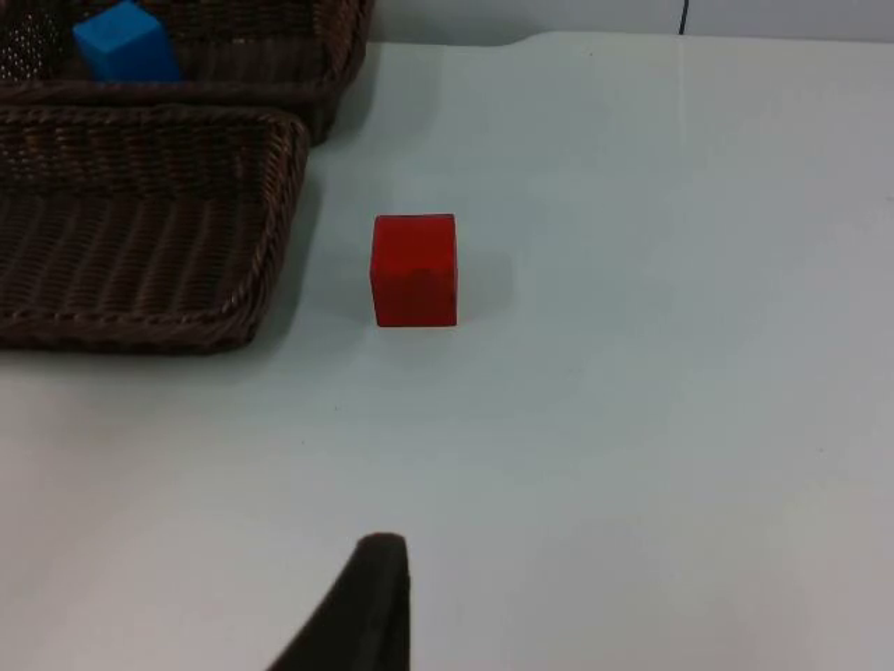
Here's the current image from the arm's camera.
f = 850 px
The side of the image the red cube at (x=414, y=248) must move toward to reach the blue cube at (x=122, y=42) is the left.
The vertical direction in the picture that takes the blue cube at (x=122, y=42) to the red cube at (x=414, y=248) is down.
